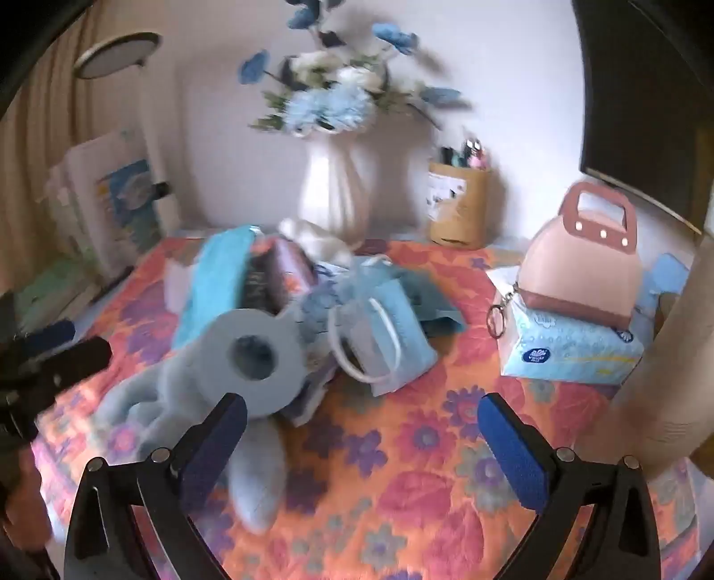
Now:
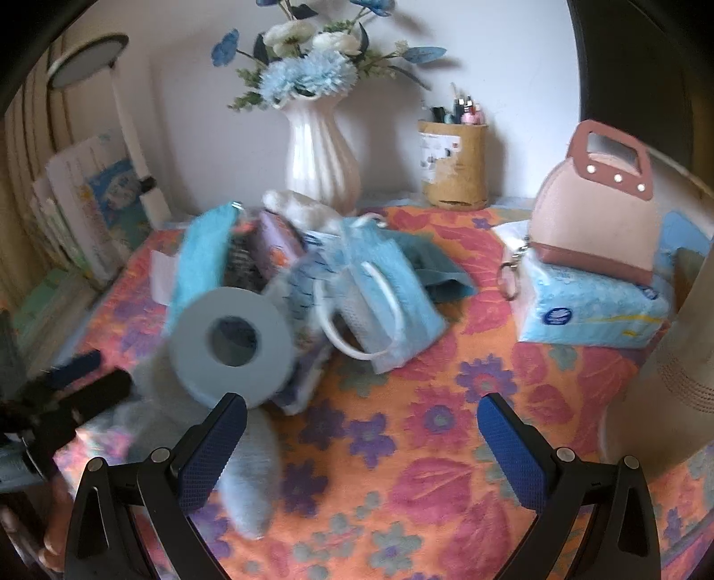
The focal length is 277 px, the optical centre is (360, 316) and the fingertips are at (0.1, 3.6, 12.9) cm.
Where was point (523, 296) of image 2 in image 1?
[507, 336]
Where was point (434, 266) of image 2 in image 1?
[431, 303]
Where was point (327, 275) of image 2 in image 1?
[337, 306]
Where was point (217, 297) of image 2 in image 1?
[239, 317]
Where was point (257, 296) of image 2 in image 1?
[274, 319]
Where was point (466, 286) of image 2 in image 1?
[458, 323]
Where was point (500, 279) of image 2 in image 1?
[490, 318]
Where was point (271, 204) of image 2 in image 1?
[288, 232]
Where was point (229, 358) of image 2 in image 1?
[250, 373]
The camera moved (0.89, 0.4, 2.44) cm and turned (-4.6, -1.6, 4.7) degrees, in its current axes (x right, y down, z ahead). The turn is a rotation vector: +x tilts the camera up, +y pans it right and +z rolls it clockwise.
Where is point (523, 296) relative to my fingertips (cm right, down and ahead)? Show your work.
In image 1: (507, 336)
Lens distortion: too large to triangulate
Depth: about 16.7 cm
Right of the camera: about 11.2 cm
Down from the camera: about -1.4 cm
From the fingertips = (right, down, depth) - fingertips = (11.2, -1.4, 16.7) - (0.1, 3.6, 12.9) = (11.1, -5.0, 3.8) cm
Between the fingers? no
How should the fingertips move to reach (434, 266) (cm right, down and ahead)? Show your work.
In image 1: (431, 303)
Lens distortion: small
With the camera's turn undone = (431, 303) rotated by (4.6, 1.6, -4.7) degrees = (438, 274)
Shift in y = 274 - 266 = 8 px, too small to triangulate
Depth: about 22.0 cm
Right of the camera: about 6.1 cm
Down from the camera: about -4.1 cm
From the fingertips = (right, down, depth) - fingertips = (6.1, -4.1, 22.0) - (0.1, 3.6, 12.9) = (6.0, -7.7, 9.1) cm
Between the fingers? no
